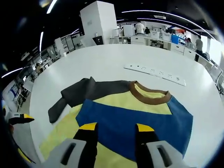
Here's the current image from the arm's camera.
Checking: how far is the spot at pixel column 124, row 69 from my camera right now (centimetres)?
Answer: About 33.1 centimetres.
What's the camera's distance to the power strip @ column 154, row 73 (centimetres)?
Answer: About 27.8 centimetres.
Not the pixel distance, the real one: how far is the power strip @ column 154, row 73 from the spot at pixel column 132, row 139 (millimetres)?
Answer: About 264 millimetres.
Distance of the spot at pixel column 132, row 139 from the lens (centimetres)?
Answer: About 12.4 centimetres.
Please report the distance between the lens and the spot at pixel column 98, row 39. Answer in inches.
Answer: About 76.5 inches.
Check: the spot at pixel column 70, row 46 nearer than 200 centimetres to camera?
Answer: No.
